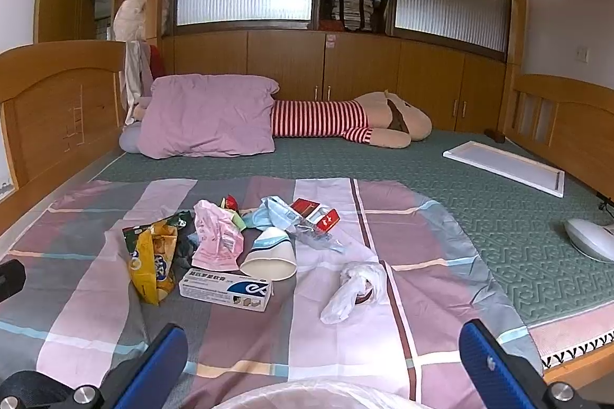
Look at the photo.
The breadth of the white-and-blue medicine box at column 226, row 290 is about 1.9 inches.
